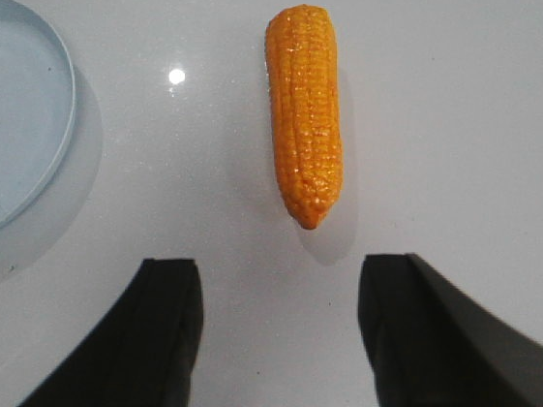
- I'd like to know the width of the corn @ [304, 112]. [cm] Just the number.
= 3.8
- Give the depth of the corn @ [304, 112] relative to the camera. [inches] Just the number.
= 10.4
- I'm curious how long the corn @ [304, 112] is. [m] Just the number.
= 0.132
